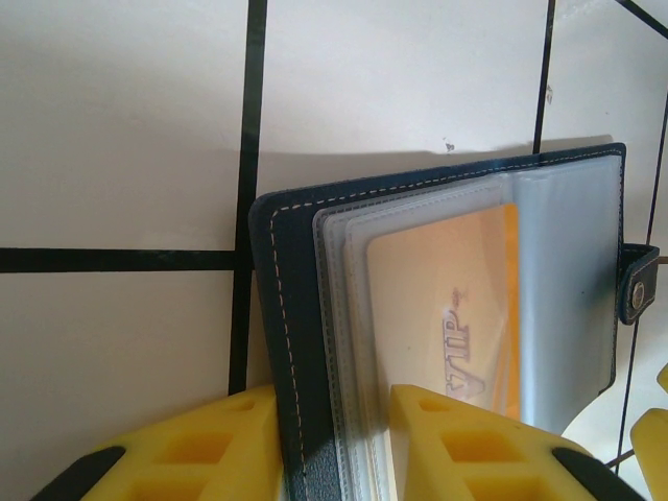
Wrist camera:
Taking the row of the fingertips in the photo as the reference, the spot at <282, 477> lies below it.
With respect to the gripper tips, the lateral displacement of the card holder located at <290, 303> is 0.01 metres left.
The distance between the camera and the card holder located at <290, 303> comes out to 0.08 metres.
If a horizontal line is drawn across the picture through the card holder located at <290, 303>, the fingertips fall below it.
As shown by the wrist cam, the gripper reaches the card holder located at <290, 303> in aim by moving up.
